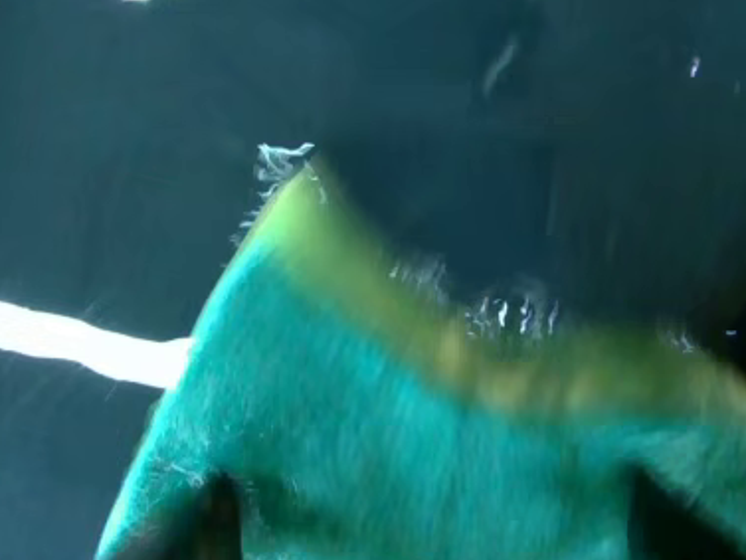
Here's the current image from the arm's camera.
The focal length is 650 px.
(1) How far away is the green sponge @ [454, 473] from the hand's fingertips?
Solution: About 0.6 centimeters.
